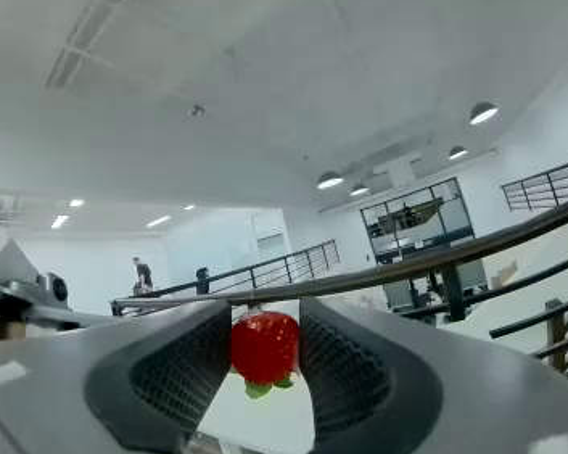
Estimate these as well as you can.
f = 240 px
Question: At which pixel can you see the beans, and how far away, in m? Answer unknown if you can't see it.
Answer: unknown

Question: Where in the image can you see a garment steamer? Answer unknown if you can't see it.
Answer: unknown

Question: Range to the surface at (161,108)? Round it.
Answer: approximately 3.1 meters

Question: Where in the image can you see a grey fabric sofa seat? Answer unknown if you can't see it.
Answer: unknown

